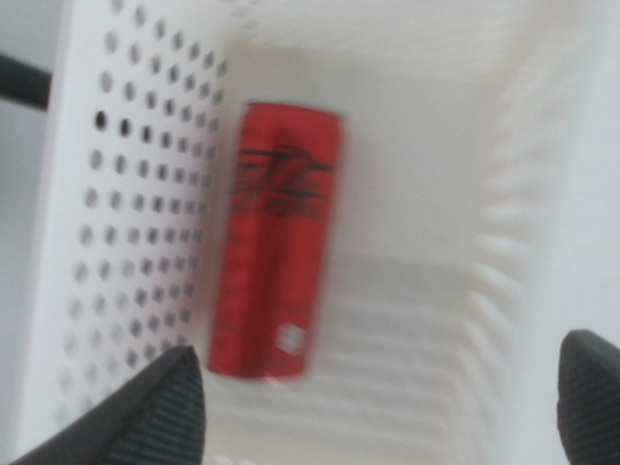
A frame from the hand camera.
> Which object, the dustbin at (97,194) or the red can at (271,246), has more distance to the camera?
the red can
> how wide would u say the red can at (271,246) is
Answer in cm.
4.6 centimetres
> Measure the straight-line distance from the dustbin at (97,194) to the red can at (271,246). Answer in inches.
3.0 inches
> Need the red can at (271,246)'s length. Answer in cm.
12.6 centimetres
